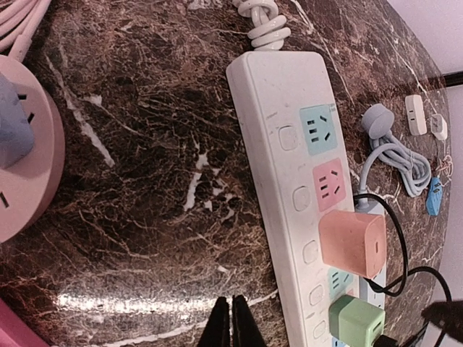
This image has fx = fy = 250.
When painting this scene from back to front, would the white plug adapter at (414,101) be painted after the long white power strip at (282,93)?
No
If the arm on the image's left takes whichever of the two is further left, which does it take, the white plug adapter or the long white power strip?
The long white power strip
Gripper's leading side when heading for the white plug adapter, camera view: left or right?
Right
